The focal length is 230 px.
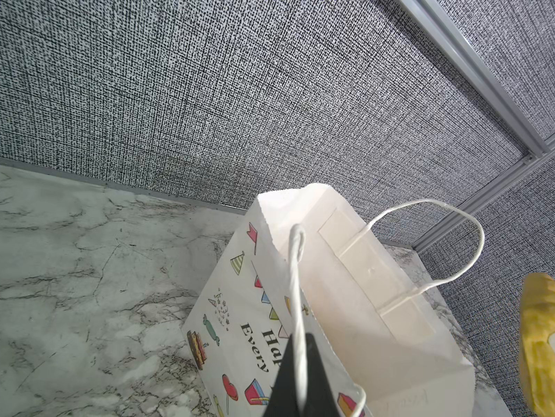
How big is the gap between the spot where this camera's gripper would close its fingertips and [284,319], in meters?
0.088

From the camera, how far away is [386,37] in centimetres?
37.6

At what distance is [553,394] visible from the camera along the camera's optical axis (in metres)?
0.191

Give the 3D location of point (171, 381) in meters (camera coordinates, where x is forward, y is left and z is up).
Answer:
(0.303, 0.133, -0.205)

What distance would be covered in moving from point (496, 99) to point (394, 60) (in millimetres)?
247

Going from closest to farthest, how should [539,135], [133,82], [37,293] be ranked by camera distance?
[37,293], [133,82], [539,135]

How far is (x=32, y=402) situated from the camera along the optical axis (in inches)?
9.78

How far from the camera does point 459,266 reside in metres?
0.737

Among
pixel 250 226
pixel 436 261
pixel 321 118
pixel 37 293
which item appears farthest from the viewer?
pixel 436 261

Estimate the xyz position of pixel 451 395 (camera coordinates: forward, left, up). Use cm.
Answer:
(19.9, -16.0, -16.1)

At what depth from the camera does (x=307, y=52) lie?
1.238 feet

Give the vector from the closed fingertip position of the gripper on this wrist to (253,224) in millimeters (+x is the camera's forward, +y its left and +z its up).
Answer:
(106, 26, 39)

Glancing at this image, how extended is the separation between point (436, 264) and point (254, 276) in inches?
33.87

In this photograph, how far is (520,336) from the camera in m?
0.215

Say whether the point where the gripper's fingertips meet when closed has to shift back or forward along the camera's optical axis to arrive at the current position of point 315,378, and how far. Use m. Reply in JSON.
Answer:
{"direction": "back", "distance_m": 0.026}

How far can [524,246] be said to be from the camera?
0.604 metres

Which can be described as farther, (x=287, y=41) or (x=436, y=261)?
(x=436, y=261)

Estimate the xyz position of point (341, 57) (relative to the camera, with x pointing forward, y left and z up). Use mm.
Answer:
(389, -110, 239)

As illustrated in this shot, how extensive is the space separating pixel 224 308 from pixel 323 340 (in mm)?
137

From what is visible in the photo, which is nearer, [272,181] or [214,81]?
[214,81]

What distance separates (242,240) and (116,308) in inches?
9.36

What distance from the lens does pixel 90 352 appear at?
0.948ft

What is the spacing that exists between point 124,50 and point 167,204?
0.767 feet

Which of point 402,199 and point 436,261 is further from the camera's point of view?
point 436,261

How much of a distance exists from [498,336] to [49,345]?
3.229 feet

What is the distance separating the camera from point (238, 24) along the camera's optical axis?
0.341m

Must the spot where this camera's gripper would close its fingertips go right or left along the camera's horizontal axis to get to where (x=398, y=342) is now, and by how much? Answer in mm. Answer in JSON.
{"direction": "right", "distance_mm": 118}
